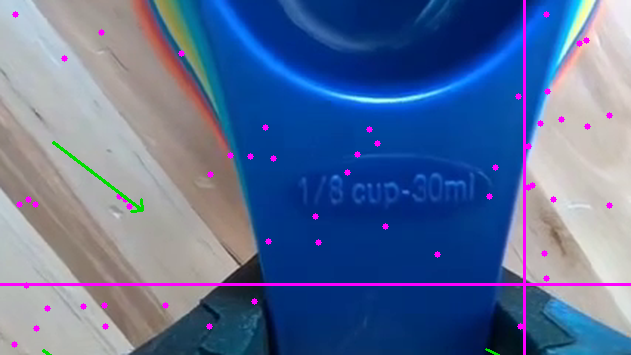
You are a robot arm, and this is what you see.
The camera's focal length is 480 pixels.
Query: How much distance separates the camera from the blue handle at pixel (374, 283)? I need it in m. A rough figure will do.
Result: 0.08
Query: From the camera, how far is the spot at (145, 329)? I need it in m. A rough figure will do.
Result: 0.15
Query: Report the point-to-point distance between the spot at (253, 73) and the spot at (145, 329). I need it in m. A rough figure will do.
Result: 0.12
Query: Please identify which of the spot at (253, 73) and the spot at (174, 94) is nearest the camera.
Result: spot at (253, 73)
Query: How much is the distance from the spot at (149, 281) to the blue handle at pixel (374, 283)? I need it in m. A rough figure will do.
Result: 0.10
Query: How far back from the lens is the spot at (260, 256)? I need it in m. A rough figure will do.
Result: 0.07
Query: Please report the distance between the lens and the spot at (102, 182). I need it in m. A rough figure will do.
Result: 0.14
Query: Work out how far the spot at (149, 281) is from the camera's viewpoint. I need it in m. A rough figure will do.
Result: 0.15
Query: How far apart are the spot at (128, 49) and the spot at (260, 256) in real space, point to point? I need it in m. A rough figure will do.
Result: 0.09
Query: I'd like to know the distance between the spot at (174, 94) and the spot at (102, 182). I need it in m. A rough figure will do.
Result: 0.03
